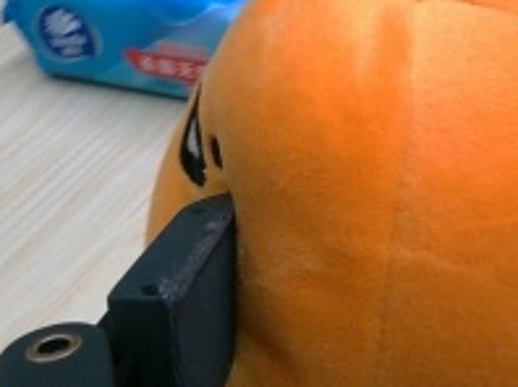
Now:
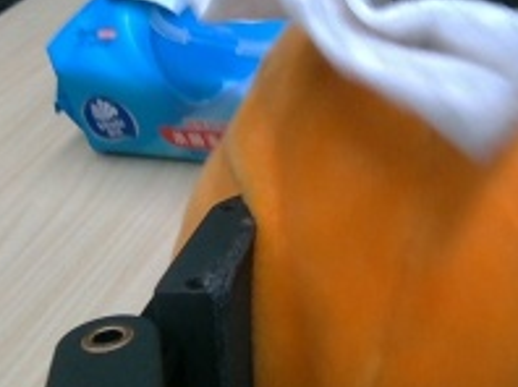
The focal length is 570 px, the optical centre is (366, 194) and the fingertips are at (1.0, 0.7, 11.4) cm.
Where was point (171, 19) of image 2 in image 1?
out of view
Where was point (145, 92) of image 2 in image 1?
[115, 5]
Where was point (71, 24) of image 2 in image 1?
out of view
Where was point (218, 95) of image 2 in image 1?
[200, 17]
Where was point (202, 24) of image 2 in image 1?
out of view
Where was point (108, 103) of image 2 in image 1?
[69, 14]
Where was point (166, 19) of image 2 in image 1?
out of view
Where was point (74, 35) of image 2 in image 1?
out of view
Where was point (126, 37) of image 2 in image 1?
out of view
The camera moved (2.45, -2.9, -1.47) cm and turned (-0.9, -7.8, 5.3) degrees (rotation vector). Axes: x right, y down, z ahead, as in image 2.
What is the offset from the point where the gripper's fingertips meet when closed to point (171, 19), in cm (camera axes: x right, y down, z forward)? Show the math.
Same point in image 1: out of view, so can't triangulate
Depth ~ 28.9 cm
Right of the camera = (x - centre x) * depth / focal length = (171 - 366) * 28.9 / 570 = -9.9 cm
Down from the camera = (y - centre y) * depth / focal length = (19 - 194) * 28.9 / 570 = -8.9 cm
From the fingertips = (right, down, depth) - fingertips = (-9.9, -8.9, 28.9) - (1.0, 0.7, 11.4) = (-10.9, -9.6, 17.5) cm
If I closed now, would that point be between the fingertips? no
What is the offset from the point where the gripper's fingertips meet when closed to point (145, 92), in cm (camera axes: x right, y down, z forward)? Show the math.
Same point in image 1: (115, 5)
Lens distortion: small
Corrected for the turn = (115, 5) rotated by (0.9, 7.8, -5.3) degrees = (186, 24)
Disparity in y = 24 - 92 = -68 px
Pixels from centre = 24 - 194 = -170 px
Depth = (focal length * move down - pixels from centre * move ahead) / disparity = (570 * (-2.9) - (-170) * (-1.47)) / (-68) = (-1653 - 249.9) / (-68) = -1902.9 / (-68) = 28.0 cm
Right of the camera = (x - centre x) * depth / focal length = (145 - 366) * 28.0 / 570 = -10.9 cm
Down from the camera = (y - centre y) * depth / focal length = (92 - 194) * 28.0 / 570 = -5.0 cm
From the fingertips = (right, down, depth) - fingertips = (-10.9, -5.0, 28.0) - (1.0, 0.7, 11.4) = (-11.9, -5.7, 16.6) cm
If I closed now, would that point be between the fingertips? no
